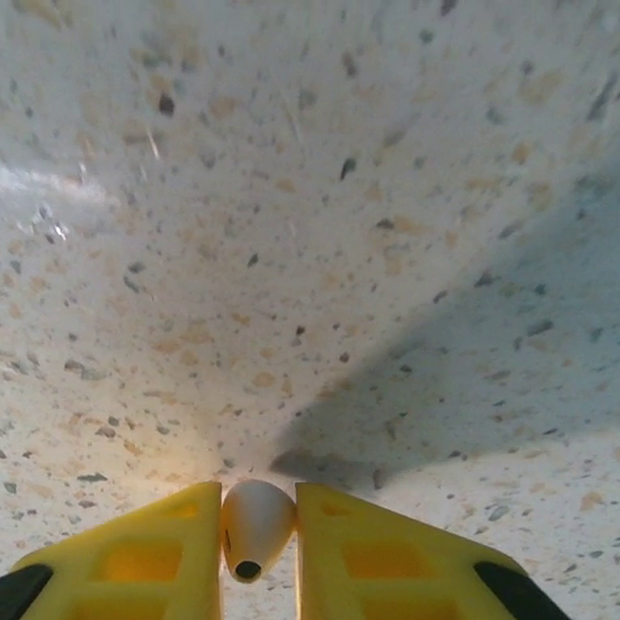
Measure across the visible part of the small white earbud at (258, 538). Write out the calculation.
True span ~ 1.6 cm
Endpoints: (258, 480), (258, 577)
Apparent span = 577 - 480 = 97 px
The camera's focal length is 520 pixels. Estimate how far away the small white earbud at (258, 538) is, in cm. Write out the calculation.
Depth = focal length * true span / apparent span = 520 * 1.6 / 97 = 8.6 cm
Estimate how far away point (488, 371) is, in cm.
7.8
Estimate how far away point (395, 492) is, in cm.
9.7
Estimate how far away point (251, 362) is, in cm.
7.9
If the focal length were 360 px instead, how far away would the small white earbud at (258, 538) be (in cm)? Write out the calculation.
Depth = focal length * true span / apparent span = 360 * 1.6 / 97 = 5.9 cm
